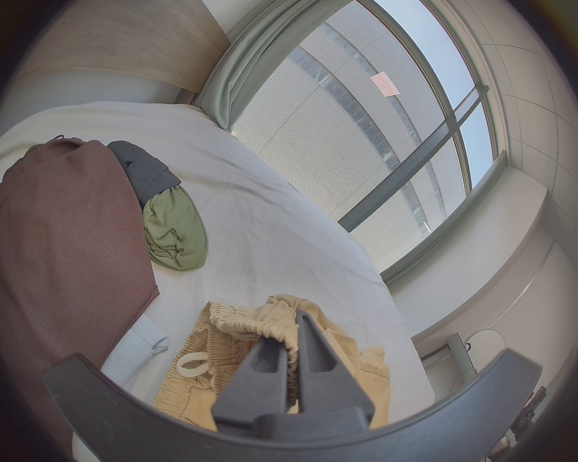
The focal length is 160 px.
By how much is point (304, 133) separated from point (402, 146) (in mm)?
933

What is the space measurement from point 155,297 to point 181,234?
0.302 feet

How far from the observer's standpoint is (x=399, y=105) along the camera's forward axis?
91.4 cm

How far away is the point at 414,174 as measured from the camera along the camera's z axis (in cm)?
119.4

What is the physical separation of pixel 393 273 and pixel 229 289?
2.072 meters

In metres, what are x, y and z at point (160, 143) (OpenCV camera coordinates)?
(-0.335, -0.229, 0.301)

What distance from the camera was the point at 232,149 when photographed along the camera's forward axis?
0.676m

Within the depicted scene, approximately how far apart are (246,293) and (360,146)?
4.519ft

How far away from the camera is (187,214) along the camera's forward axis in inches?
8.68

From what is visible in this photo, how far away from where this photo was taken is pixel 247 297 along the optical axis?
24.1 centimetres

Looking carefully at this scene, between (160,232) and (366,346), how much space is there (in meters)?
0.551

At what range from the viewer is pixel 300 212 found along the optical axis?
2.455 ft

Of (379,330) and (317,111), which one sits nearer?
(379,330)

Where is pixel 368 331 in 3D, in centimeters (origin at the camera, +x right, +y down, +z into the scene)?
(26.2, 33.2, 42.6)

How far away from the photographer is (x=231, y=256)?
0.905 feet

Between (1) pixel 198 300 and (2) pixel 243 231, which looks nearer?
(1) pixel 198 300

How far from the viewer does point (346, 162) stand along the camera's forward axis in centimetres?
121.3

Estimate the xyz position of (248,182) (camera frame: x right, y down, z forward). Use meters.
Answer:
(-0.148, -0.179, 0.542)

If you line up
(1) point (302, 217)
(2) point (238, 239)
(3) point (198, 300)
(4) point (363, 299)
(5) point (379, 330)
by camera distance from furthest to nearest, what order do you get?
(1) point (302, 217) > (4) point (363, 299) > (5) point (379, 330) > (2) point (238, 239) > (3) point (198, 300)

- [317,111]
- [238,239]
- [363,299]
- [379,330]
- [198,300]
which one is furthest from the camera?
[317,111]

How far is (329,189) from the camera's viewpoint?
135.5 centimetres

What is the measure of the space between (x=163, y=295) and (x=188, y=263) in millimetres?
55

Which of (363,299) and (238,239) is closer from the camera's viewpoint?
(238,239)
